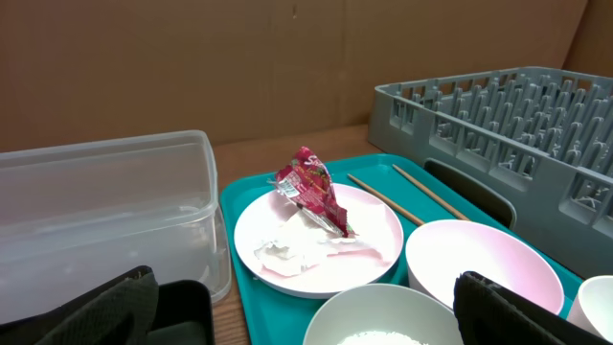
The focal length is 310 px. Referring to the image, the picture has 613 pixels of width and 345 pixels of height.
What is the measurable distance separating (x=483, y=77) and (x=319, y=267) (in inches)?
24.97

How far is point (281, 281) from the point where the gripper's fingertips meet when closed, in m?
0.208

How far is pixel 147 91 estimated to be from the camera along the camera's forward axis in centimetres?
52.0

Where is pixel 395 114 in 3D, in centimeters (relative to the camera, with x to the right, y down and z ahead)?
(15.2, -10.3, 54.3)

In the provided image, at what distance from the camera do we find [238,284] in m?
0.310

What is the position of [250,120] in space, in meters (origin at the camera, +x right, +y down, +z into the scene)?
(-0.112, -0.103, 0.604)

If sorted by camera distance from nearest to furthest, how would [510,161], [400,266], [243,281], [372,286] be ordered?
[372,286], [243,281], [400,266], [510,161]

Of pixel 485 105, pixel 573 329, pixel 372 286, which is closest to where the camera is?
pixel 573 329

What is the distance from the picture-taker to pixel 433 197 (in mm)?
433

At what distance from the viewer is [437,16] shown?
0.648 m

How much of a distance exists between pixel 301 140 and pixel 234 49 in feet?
0.673

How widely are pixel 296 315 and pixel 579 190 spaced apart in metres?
0.310

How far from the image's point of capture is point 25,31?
432mm

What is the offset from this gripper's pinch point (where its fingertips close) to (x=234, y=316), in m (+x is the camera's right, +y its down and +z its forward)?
(-0.065, 0.095, 0.183)

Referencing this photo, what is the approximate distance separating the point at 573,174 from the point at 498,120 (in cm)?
35.8

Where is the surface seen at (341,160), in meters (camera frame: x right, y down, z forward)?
(0.053, -0.021, 0.495)

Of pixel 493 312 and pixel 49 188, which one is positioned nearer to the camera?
pixel 493 312

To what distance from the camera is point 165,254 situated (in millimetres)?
237

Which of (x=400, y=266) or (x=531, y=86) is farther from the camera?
(x=531, y=86)

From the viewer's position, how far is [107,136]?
1.745ft

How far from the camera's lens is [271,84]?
58.7cm

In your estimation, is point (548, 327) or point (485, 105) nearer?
point (548, 327)

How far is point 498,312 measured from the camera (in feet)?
0.244

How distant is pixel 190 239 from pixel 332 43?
0.484 m

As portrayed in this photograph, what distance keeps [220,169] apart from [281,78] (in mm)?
208

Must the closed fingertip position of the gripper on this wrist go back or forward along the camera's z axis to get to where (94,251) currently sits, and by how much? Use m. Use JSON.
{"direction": "forward", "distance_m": 0.121}

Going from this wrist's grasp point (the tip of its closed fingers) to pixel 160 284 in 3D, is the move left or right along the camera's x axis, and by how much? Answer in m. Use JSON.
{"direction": "left", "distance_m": 0.118}
